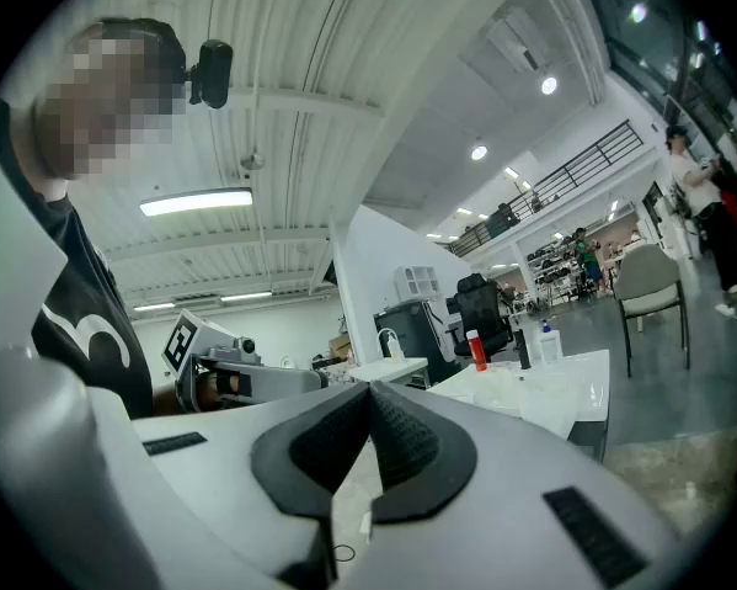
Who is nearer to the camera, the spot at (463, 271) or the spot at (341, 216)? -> The spot at (341, 216)
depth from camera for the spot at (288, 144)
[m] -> 1.39 m
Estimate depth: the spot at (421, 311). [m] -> 2.04 m
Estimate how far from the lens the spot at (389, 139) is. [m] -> 1.35 m
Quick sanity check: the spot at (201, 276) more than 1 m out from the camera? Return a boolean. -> True
